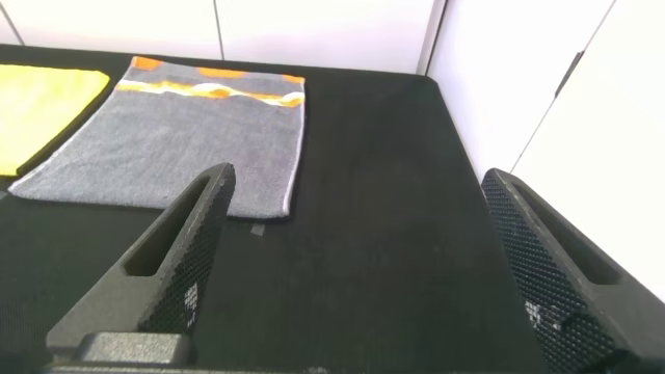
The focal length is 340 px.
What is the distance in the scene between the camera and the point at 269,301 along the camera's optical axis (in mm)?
324

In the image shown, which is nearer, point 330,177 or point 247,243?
point 247,243

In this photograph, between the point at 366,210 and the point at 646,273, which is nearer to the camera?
the point at 646,273

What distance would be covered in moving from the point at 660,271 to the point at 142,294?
31.5 centimetres

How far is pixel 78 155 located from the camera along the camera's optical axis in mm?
447

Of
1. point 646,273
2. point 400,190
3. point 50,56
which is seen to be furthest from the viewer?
point 50,56

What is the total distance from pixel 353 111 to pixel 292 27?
0.727 feet

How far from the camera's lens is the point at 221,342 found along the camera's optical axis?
0.967 ft

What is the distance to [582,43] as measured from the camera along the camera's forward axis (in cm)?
30.5

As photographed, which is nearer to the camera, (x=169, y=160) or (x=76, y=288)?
(x=76, y=288)

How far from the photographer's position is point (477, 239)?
397mm

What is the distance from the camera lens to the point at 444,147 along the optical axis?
525 mm

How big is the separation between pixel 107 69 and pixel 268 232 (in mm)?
497

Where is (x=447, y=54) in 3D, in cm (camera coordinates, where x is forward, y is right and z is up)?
(61.4, 21.4, 24.9)

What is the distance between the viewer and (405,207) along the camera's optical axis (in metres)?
0.42

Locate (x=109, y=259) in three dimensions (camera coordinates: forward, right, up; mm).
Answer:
(343, -226, -70)

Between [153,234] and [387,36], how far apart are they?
2.188 feet

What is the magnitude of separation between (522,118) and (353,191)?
0.22 meters

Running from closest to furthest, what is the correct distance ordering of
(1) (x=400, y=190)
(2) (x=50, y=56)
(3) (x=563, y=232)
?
(3) (x=563, y=232) → (1) (x=400, y=190) → (2) (x=50, y=56)

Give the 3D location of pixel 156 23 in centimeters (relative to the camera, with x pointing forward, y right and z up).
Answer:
(64.2, -33.4, 32.2)

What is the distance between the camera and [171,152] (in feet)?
1.52

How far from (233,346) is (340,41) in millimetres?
577

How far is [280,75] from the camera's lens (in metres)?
0.63
